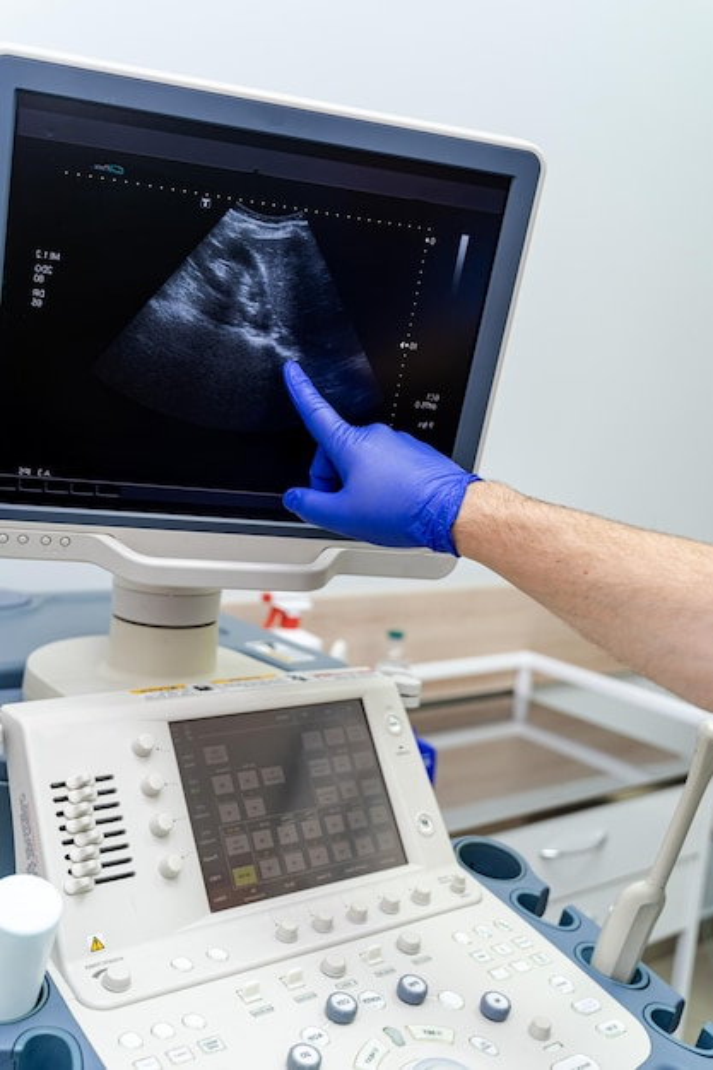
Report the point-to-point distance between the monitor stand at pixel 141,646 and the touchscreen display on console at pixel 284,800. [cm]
That's roughly 17.8 centimetres.
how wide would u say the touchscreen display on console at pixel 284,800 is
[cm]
Looks like 16.6 centimetres.
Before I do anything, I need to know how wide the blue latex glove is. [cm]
Just about 9.4 centimetres.
